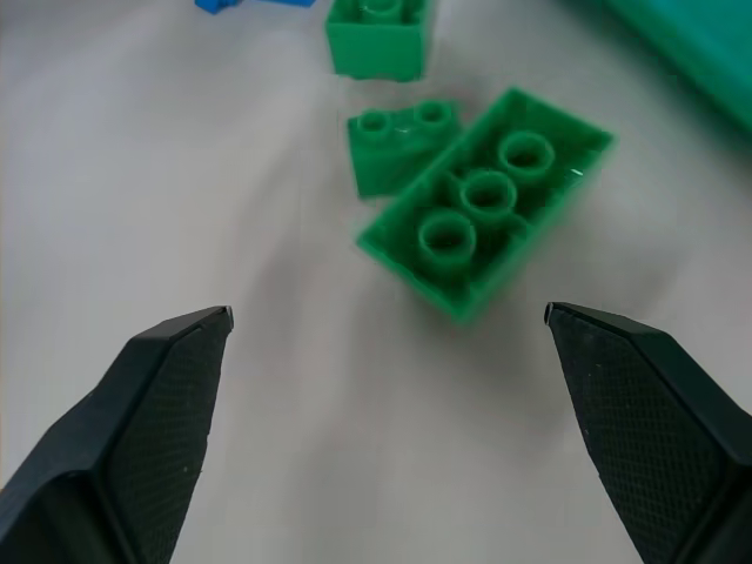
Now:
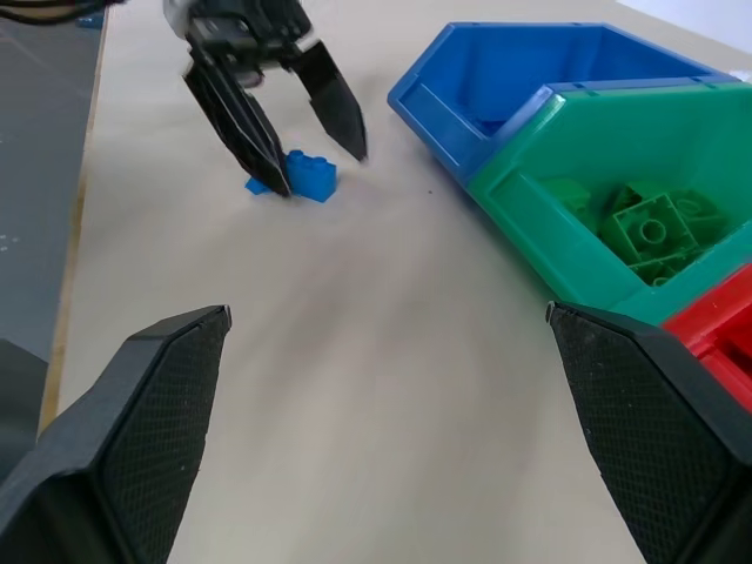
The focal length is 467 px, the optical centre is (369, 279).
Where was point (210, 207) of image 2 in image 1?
[150, 43]
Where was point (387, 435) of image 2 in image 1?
[424, 336]
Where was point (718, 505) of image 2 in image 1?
on the gripper
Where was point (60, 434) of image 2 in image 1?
on the gripper
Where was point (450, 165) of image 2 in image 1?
out of view
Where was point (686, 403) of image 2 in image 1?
on the gripper
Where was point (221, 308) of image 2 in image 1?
on the gripper
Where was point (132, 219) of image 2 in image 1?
[52, 83]
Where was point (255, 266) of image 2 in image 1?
[218, 117]
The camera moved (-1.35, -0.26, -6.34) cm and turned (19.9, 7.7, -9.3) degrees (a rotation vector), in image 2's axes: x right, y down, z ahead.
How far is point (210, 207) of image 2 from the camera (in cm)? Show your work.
Match in image 1: (150, 43)
Lens distortion: small
Corrected for the turn = (150, 43) rotated by (-19.9, -7.7, 9.3) degrees = (127, 179)
Parallax in x = 127 - 210 = -83 px
Pixels from centre = 127 - 369 = -242 px
Depth = (focal length * move right - pixels from centre * move ahead) / parallax = (467 * (-1.35) - (-242) * (-6.34)) / (-83) = (-630.45 - 1534.28) / (-83) = -2164.73 / (-83) = 26.1 cm
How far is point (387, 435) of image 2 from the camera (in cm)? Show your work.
Match in image 1: (424, 336)
Lens distortion: small
Corrected for the turn = (424, 336) rotated by (-19.9, -7.7, 9.3) degrees = (338, 518)
Parallax in y = 518 - 435 = 83 px
Pixels from centre = 518 - 279 = 239 px
Depth = (focal length * move down - pixels from centre * move ahead) / parallax = (467 * (-0.26) - 239 * (-6.34)) / 83 = (-121.42 - (-1515.26)) / 83 = 1393.84 / 83 = 16.8 cm
